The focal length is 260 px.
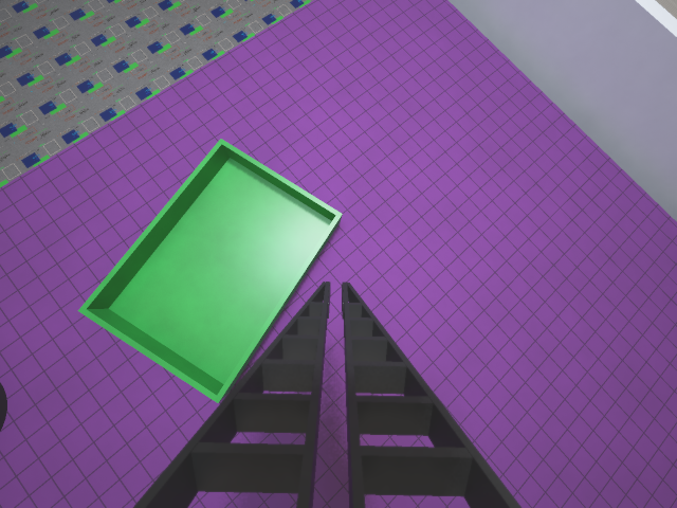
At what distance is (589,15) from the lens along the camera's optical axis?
1.039 ft

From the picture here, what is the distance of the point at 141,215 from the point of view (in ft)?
1.00

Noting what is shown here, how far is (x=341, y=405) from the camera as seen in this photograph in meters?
0.28

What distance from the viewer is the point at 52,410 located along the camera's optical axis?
263 millimetres

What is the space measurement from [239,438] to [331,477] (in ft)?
0.34

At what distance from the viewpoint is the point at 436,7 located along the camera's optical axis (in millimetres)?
395

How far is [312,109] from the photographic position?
34.7 cm

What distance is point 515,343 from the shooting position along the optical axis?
12.26 inches

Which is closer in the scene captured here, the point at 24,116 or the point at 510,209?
the point at 510,209

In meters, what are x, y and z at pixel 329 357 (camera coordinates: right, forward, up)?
(-0.010, 0.292, -0.114)

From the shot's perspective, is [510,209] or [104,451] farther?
[510,209]

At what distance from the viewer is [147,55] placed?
1.32 meters

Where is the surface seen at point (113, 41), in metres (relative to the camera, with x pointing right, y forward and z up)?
(-1.116, 1.315, 1.053)

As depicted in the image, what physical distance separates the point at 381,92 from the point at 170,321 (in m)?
0.38

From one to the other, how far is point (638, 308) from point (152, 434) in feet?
1.89

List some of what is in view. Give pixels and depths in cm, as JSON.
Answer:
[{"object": "tray", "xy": [214, 270], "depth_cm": 29.7}]

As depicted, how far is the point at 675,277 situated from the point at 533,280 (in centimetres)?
19.6

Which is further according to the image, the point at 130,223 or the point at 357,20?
the point at 357,20
